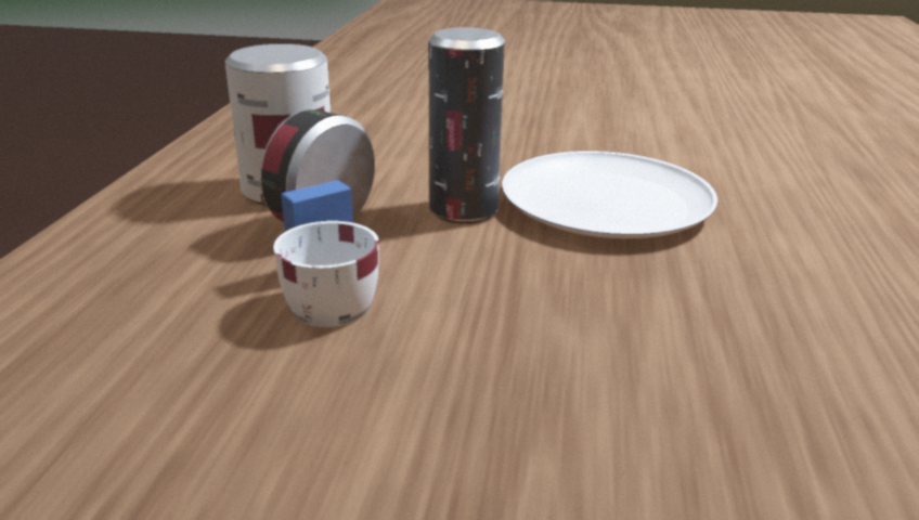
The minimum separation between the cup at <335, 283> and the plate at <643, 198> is 0.140 m.
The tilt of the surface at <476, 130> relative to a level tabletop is 90 degrees.
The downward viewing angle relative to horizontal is 28 degrees.
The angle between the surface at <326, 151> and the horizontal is 90 degrees.
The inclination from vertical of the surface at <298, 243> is 2 degrees.
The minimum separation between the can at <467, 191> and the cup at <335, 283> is 0.109 m.
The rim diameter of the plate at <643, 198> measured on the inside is 0.159 m.
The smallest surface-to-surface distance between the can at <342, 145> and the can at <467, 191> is 0.040 m.
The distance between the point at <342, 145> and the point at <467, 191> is 0.095 m.
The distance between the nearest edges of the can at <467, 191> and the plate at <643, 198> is 0.005 m.
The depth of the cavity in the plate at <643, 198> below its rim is 0.012 m.
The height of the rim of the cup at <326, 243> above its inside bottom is 0.040 m.
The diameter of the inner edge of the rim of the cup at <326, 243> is 0.057 m.
